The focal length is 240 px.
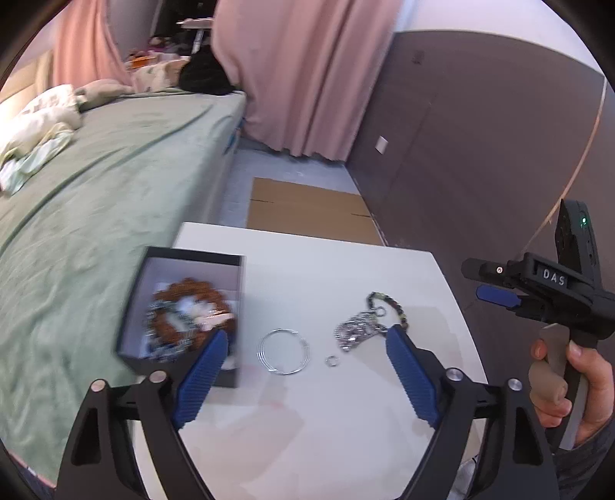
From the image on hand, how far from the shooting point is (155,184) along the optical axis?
1.206 ft

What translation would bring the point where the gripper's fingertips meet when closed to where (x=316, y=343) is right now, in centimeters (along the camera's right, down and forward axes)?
(0.9, 5.4, 12.1)

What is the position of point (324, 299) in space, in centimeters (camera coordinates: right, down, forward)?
(2.0, 4.5, 29.6)

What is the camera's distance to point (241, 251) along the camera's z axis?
312mm

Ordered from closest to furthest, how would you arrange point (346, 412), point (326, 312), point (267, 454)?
point (267, 454)
point (346, 412)
point (326, 312)

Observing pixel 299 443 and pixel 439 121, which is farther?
pixel 439 121

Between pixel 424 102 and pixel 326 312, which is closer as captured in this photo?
pixel 326 312

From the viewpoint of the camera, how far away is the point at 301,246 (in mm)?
349

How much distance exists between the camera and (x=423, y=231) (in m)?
0.904

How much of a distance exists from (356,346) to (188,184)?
0.414 meters

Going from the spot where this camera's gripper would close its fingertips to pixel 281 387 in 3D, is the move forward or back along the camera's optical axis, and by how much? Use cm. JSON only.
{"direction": "forward", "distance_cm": 7.7}

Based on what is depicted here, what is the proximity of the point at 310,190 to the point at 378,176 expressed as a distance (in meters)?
0.408

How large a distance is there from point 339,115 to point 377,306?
4.873ft

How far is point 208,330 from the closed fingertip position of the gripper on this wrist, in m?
0.115

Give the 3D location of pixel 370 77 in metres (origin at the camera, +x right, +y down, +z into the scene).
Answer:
(0.418, -1.236, 1.174)

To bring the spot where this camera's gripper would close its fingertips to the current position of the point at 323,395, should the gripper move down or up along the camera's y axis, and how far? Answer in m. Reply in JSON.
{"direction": "down", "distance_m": 0.098}

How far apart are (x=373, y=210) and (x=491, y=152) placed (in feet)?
2.670

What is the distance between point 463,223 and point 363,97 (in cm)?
115.8

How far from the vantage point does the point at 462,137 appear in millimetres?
664

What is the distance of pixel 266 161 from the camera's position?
149.7cm

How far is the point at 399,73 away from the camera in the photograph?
983mm

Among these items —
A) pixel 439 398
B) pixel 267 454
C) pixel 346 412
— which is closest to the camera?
pixel 439 398

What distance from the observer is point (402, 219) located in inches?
41.47

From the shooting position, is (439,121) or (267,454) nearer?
(267,454)

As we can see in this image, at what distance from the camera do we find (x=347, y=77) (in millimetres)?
1154

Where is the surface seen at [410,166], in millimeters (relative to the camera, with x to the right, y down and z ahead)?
(490, -463, 989)

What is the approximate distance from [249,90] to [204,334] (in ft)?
5.055
